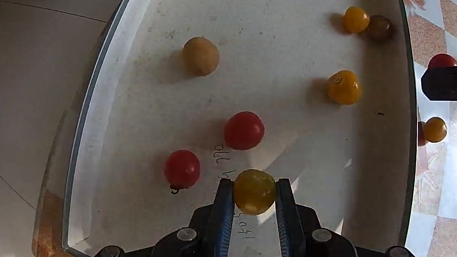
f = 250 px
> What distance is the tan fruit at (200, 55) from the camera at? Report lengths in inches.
5.9 inches
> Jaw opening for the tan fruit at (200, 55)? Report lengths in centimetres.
2.5 centimetres
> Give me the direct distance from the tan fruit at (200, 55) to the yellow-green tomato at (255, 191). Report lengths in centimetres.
8.7 centimetres
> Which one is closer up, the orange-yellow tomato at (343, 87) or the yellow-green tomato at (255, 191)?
The yellow-green tomato
